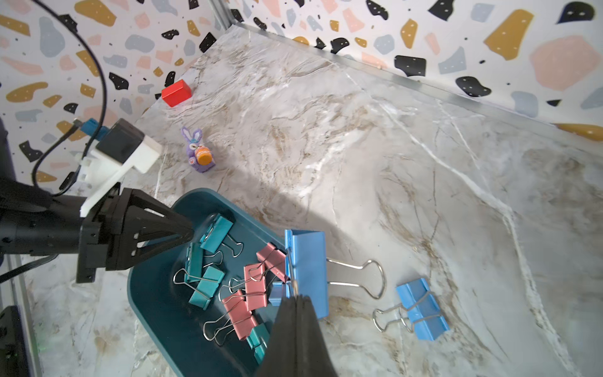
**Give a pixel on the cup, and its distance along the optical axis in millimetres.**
Not found.

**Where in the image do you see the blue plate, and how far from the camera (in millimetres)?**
Not in this picture.

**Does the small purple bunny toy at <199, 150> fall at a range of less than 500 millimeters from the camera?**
Yep.

